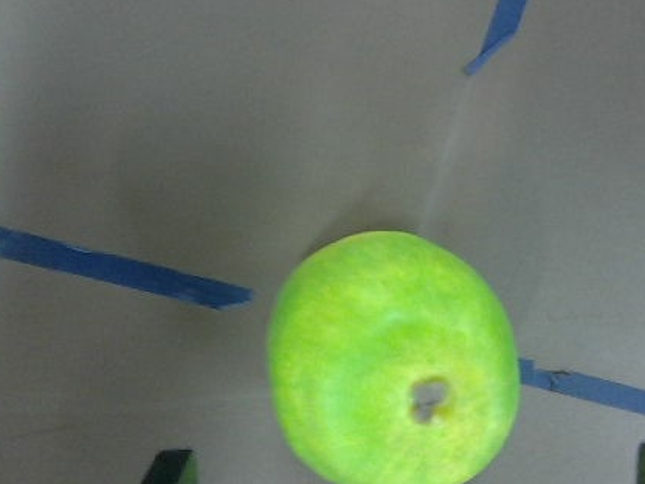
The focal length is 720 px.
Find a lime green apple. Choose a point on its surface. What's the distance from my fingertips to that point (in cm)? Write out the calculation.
Where the fingertips would meet: at (411, 461), depth ~ 16.0 cm
Lime green apple: at (394, 379), depth ~ 20.1 cm
Forward = object depth - fingertip depth = 20.1 - 16.0 = 4.1 cm
Right of the fingertips ~ -0.2 cm
Down from the fingertips ~ -0.8 cm
Straight-line distance = sqrt(forward**2 + right**2 + down**2) = sqrt(4.1**2 + (-0.2)**2 + (-0.8)**2) = 4.2 cm
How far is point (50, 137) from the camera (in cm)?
23.1
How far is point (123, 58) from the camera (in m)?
0.23
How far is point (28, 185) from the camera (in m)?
0.23
